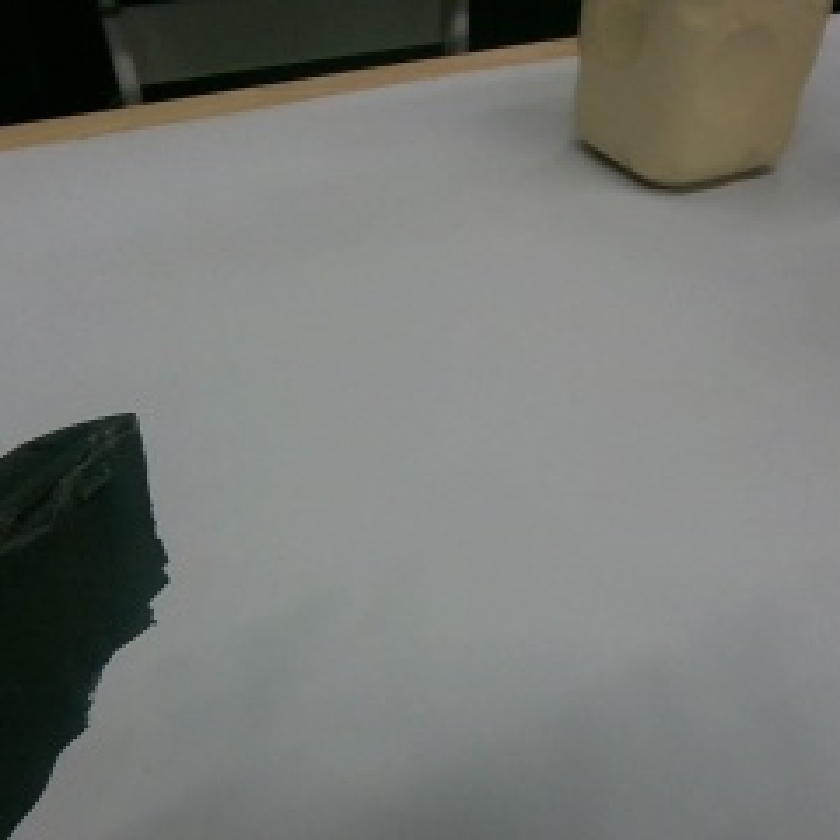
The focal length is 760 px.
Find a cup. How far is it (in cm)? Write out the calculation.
Position in the image: (701, 82)
Edges: (575, 94), (799, 94)
Span in pixels = 799 - 575 = 224 px
Actual span ≈ 9.7 cm
Depth = focal length * actual span / span in pixels = 760 * 9.7 / 224 = 32.9 cm
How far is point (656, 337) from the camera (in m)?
0.255
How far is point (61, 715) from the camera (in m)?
0.071
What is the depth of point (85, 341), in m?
0.250
